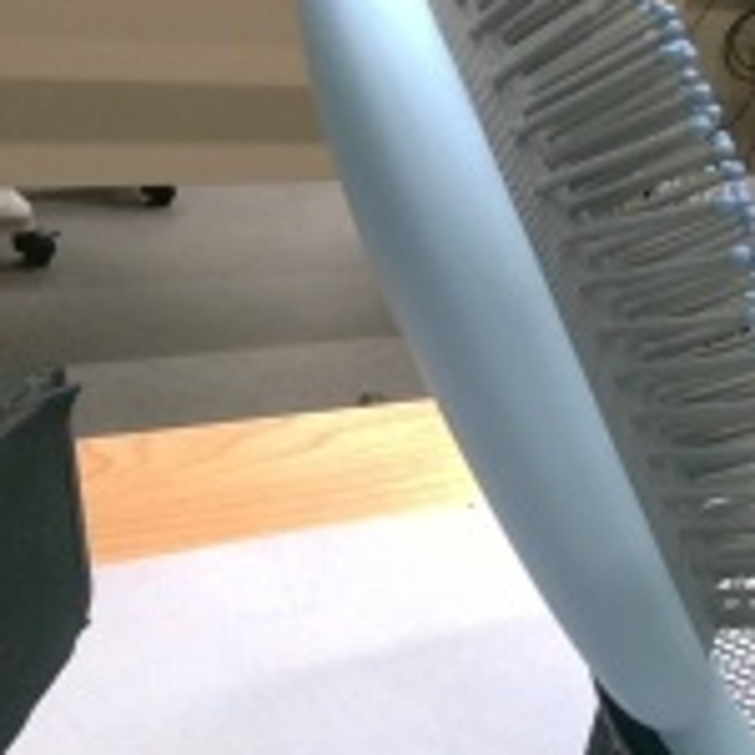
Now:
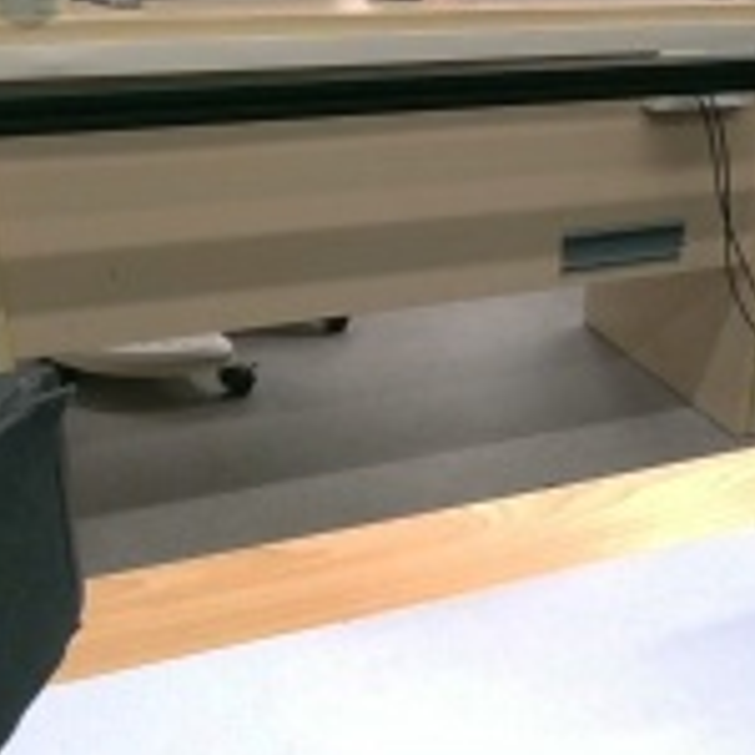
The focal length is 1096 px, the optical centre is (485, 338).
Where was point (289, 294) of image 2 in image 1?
[71, 153]
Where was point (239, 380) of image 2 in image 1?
[36, 247]
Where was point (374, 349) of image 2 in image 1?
[199, 228]
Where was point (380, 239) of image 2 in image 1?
[187, 101]
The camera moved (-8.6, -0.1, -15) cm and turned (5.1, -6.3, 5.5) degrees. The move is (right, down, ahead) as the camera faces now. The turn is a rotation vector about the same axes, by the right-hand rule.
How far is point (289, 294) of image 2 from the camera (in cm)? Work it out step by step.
In image 1: (71, 153)
Lens distortion: small
Without the rotation = (71, 153) rotated by (-5.1, 6.3, -5.5) degrees = (196, 290)
Parallax in x = 196 - 289 = -93 px
Pixels from centre = 196 - 485 = -289 px
Depth = (focal length * move right - pixels from centre * move ahead) / parallax = (1096 * (-8.6) - (-289) * (-15)) / (-93) = (-9425.6 - 4335) / (-93) = -13760.6 / (-93) = 148.0 cm
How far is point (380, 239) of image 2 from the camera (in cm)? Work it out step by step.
In image 1: (187, 101)
Lens distortion: small
Without the rotation = (187, 101) rotated by (-5.1, 6.3, -5.5) degrees = (300, 229)
Parallax in x = 300 - 380 = -80 px
Pixels from centre = 300 - 485 = -185 px
Depth = (focal length * move right - pixels from centre * move ahead) / parallax = (1096 * (-8.6) - (-185) * (-15)) / (-80) = (-9425.6 - 2775) / (-80) = -12200.6 / (-80) = 152.5 cm
